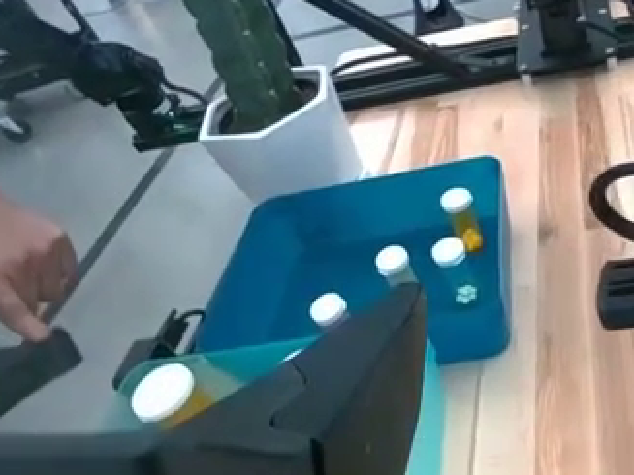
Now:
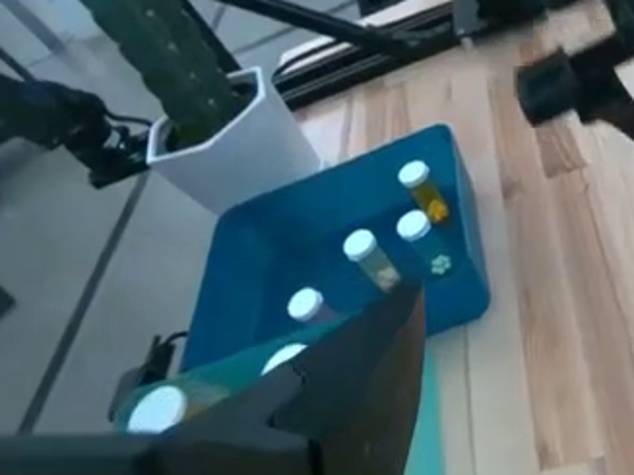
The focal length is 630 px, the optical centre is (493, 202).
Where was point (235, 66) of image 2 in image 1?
[298, 60]
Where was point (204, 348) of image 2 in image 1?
[219, 332]
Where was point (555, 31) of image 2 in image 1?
[615, 85]
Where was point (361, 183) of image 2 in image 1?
[402, 198]
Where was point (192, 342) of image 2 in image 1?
[207, 323]
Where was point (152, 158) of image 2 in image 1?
[204, 136]
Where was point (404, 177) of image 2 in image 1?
[446, 202]
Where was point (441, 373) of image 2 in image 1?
[449, 404]
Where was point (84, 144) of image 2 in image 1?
[135, 107]
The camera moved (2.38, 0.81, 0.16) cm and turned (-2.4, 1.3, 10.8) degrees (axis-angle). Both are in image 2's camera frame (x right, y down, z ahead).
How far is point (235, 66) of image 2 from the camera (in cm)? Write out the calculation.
Match in image 1: (298, 60)
Lens distortion: small
With the camera's turn undone = (298, 60) rotated by (2.4, -1.3, -10.8) degrees = (254, 72)
Shift in x = 254 − 235 = 19 px
Pixels from centre = 254 − 493 = -239 px
Depth = (focal length × move right − pixels from centre × move ahead) / shift = (630 × 2.38 − (-239) × 0.16) / 19 = (1499.4 − (-38.24)) / 19 = 1537.64 / 19 = 80.9 cm
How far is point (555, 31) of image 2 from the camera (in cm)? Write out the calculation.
Match in image 1: (615, 85)
Lens distortion: small
With the camera's turn undone = (615, 85) rotated by (2.4, -1.3, -10.8) degrees = (575, 38)
Shift in x = 575 − 555 = 20 px
Pixels from centre = 575 − 493 = 82 px
Depth = (focal length × move right − pixels from centre × move ahead) / shift = (630 × 2.38 − 82 × 0.16) / 20 = (1499.4 − 13.12) / 20 = 1486.28 / 20 = 74.3 cm
